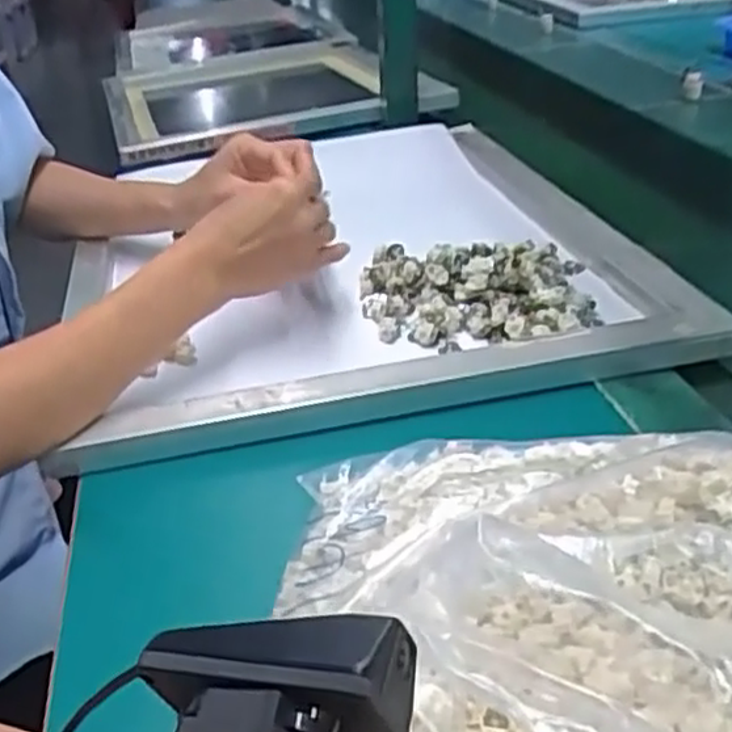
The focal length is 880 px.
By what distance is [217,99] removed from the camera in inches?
55.95

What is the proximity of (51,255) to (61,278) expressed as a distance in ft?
0.077

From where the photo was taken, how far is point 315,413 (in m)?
0.508

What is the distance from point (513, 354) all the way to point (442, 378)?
4.6 cm

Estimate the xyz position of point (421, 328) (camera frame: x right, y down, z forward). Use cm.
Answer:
(3.6, -2.4, 59.3)

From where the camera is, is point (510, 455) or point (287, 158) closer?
point (510, 455)

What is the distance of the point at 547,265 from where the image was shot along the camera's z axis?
65.1cm

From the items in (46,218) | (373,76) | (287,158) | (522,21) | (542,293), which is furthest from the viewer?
(522,21)

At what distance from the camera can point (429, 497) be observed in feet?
1.281

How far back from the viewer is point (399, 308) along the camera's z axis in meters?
0.627

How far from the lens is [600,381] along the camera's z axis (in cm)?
53.3

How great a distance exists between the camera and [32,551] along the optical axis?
677mm

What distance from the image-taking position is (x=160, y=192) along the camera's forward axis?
2.359 feet

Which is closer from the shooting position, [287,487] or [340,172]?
[287,487]

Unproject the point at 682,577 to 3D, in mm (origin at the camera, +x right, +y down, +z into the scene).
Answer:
(123, 83, 351)

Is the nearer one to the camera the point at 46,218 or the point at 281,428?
the point at 281,428

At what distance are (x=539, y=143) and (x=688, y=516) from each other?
0.742m

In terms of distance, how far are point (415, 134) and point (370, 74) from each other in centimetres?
56.6

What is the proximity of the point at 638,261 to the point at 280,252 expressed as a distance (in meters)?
0.250

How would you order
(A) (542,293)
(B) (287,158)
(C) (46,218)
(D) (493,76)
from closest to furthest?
(A) (542,293) → (B) (287,158) → (C) (46,218) → (D) (493,76)

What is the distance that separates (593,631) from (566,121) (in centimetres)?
85.8

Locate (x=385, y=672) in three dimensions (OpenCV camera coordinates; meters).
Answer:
(0.005, 0.076, 0.216)

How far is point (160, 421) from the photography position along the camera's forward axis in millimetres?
494
